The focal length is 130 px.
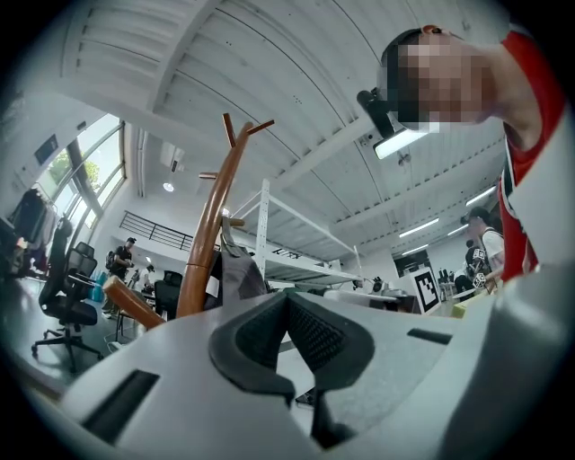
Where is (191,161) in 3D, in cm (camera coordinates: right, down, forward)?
(-312.1, -222.9, 363.4)

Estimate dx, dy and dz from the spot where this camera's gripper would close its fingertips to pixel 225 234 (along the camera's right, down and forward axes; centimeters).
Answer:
(-11.5, -4.3, 11.6)

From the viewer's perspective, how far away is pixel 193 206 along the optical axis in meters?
5.317

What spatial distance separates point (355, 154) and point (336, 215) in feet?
4.967

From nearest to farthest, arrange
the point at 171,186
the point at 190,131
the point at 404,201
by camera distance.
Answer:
the point at 190,131
the point at 404,201
the point at 171,186

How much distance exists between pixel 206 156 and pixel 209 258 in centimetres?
172.8

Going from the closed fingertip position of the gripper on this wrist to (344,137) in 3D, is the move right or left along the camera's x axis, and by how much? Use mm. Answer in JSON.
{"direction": "right", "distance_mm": 654}

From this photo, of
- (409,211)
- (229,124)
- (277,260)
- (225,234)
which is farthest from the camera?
(409,211)

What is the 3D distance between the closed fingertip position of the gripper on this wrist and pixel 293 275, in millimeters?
1150

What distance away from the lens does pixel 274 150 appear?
1617 millimetres

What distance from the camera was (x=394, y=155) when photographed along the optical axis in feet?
5.218

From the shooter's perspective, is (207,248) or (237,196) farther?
(237,196)

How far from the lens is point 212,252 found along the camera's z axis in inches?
6.92

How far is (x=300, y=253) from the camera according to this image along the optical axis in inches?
75.29

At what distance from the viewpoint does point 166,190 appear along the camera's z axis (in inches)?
174.45

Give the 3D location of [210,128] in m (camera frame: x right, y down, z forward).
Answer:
(-0.910, -1.196, 1.270)

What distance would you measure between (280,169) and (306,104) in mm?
930

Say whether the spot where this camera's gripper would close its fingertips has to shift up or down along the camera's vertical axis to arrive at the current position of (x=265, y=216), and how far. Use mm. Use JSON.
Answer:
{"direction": "up", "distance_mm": 127}

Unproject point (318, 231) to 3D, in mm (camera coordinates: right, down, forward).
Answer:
(313, 22, 1336)

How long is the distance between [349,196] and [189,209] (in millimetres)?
6130

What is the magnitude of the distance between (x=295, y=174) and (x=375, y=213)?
2.105 meters

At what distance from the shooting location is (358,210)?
282.3cm

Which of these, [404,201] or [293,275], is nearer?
[293,275]

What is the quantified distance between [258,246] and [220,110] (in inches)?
61.42

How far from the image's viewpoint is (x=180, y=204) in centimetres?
489.6

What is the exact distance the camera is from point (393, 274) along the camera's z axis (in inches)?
175.93
